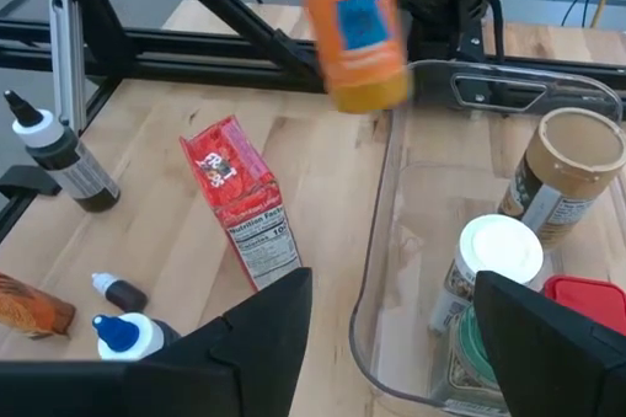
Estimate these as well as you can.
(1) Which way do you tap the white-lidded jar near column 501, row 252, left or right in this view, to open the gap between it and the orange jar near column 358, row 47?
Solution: Right
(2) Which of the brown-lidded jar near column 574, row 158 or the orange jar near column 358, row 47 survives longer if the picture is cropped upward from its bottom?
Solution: The orange jar
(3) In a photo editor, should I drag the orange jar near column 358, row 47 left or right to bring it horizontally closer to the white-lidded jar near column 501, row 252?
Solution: Right
